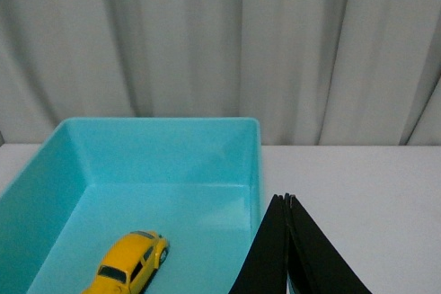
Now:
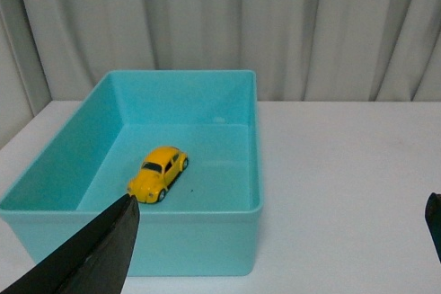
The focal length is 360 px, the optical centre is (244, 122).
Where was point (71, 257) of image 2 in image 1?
on the gripper
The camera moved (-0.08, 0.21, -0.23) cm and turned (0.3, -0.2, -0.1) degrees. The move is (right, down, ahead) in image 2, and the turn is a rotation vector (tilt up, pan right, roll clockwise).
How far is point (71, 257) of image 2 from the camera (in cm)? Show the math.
Same point in image 1: it moves with the camera, so can't triangulate
Depth ~ 7.3 cm
